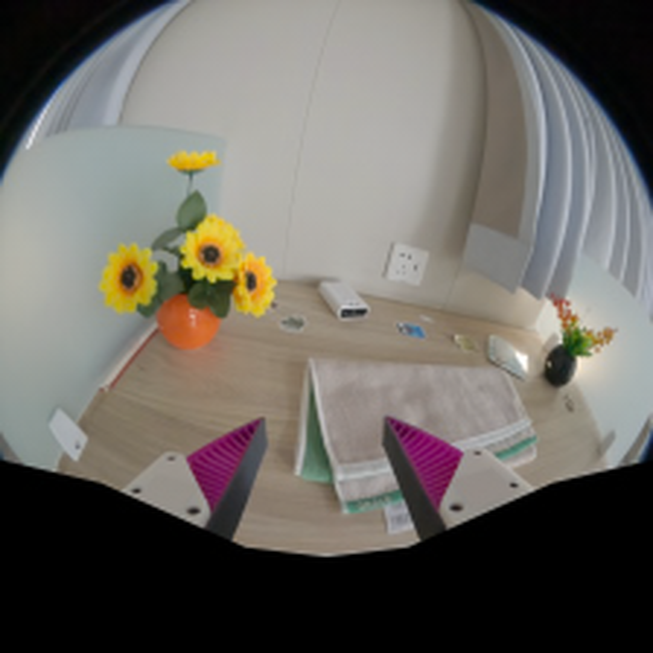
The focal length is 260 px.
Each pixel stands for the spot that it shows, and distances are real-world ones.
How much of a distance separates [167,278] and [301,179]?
0.344 metres

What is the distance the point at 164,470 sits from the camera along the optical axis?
78 millimetres

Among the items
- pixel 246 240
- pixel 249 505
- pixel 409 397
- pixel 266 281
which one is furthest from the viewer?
pixel 246 240

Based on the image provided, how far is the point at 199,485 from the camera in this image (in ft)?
0.252

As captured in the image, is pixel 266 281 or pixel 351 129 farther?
pixel 351 129

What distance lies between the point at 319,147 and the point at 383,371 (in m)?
0.437

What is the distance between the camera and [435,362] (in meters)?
0.426

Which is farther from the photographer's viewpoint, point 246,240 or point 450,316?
point 450,316

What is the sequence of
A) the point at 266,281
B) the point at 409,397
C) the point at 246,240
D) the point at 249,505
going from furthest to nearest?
the point at 246,240 → the point at 409,397 → the point at 266,281 → the point at 249,505

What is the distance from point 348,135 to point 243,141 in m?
0.216

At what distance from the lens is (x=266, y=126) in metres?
0.389

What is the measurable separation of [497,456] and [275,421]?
11.52 inches

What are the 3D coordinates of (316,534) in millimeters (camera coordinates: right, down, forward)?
(-10, 190, 171)

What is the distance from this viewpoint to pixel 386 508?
20.2cm

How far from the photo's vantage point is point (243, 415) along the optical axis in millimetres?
273

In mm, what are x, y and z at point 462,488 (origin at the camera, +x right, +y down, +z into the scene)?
(50, 61, 70)

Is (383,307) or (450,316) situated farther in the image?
(450,316)

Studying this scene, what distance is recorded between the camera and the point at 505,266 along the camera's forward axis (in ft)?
1.257

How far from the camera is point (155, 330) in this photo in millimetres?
353

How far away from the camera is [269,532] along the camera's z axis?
6.54 inches

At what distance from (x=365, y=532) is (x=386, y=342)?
327 mm

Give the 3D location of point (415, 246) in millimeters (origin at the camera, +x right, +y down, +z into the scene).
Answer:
(199, -179, 533)

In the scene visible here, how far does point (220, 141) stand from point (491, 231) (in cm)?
57.4
